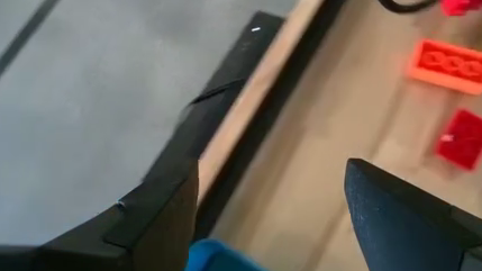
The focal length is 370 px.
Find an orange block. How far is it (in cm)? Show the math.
Location: (456, 66)
Opposite edges: (447, 87), (458, 47)
Apparent size = √((458 − 447)² + (87 − 47)²) = 41 px
Real size ≈ 3.8 cm
Depth = focal length × real size ÷ apparent size = 370 × 3.8 ÷ 41 = 34.3 cm
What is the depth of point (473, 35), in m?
0.351
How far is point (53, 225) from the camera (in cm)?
130.6
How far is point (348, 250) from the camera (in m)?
0.312
